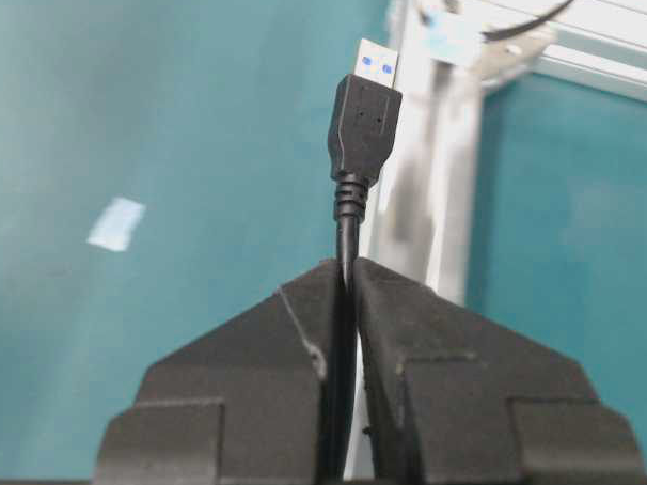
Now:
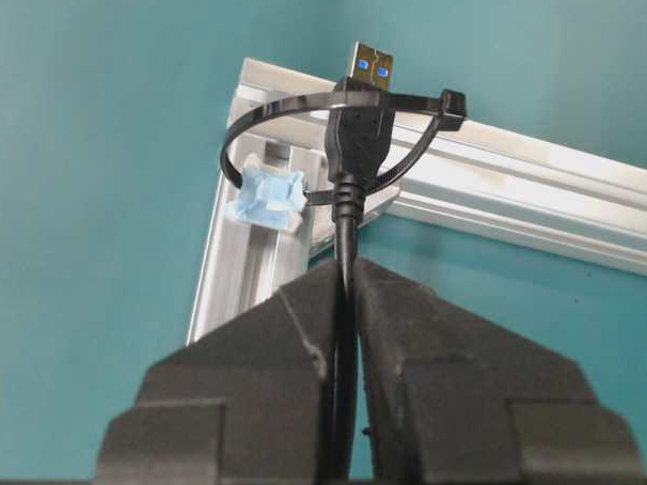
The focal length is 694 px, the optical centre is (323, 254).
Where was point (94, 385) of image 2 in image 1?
[299, 196]
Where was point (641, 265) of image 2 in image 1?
out of view
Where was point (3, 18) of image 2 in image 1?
out of view
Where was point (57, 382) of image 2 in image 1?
[270, 193]
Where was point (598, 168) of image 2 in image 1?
out of view
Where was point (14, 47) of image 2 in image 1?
out of view
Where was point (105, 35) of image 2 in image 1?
out of view
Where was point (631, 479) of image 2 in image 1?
on the gripper
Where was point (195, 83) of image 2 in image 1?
out of view
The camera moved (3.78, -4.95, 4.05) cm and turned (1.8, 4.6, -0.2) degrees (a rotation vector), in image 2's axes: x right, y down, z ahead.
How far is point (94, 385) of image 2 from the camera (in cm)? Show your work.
Match in image 1: (299, 196)
Lens distortion: small
With the camera's turn undone = (299, 196) rotated by (-1.8, -4.6, 0.2) degrees = (243, 217)
Shift in y = 217 - 385 = -168 px
Pixels from centre = 217 - 254 = -37 px
Depth = (focal length * move down - pixels from centre * move ahead) / shift = (694 * (-4.95) - (-37) * 4.05) / (-168) = (-3435.3 - (-149.85)) / (-168) = -3285.45 / (-168) = 19.6 cm
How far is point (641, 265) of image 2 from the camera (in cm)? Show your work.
Match in image 1: out of view, so can't triangulate
Depth by eye ≈ 25.8 cm
